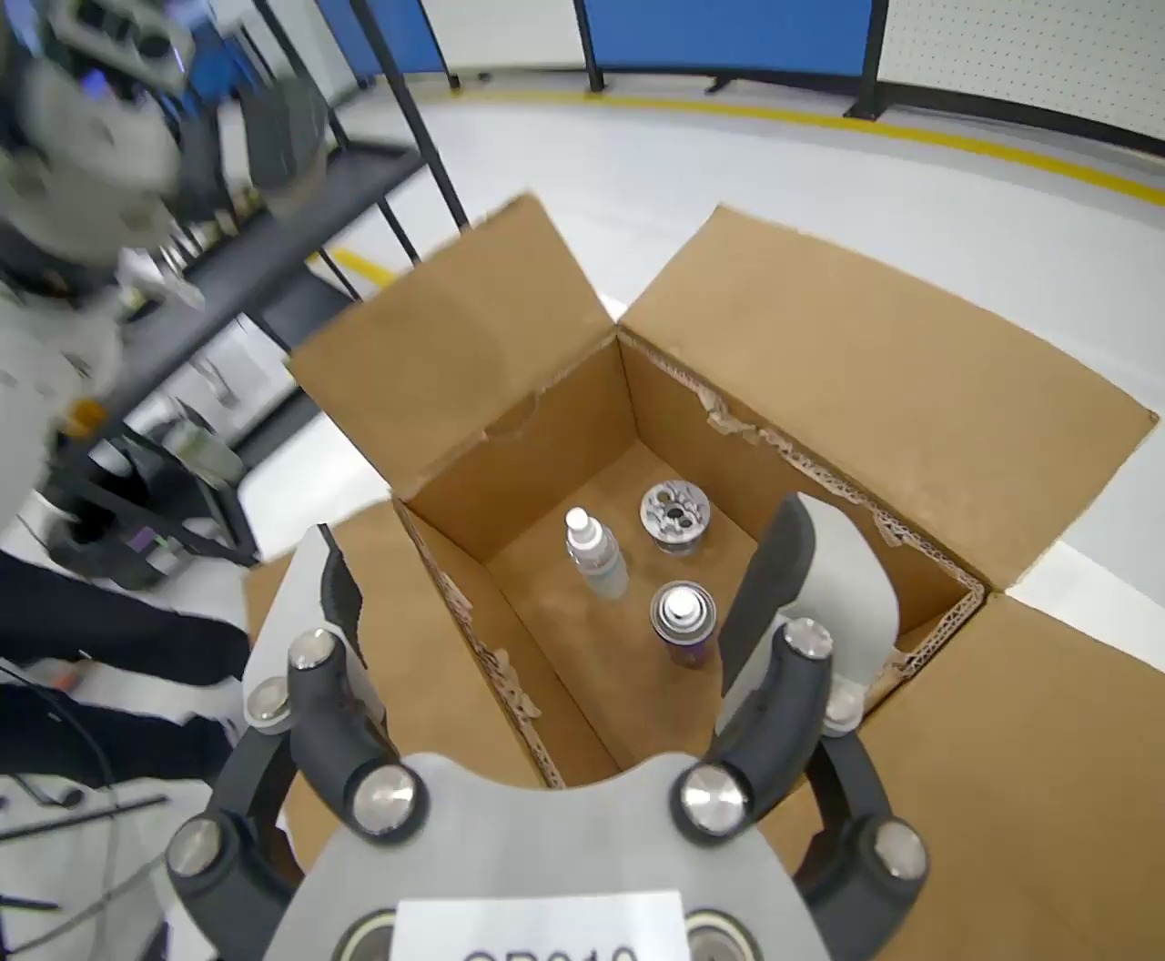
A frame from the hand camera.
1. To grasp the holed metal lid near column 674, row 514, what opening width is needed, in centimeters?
6.2 centimeters.
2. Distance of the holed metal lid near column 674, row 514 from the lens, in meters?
0.385 meters.
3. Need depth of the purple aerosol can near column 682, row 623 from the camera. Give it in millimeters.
286 millimeters.
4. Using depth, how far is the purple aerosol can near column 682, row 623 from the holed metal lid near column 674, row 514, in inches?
4.6 inches.
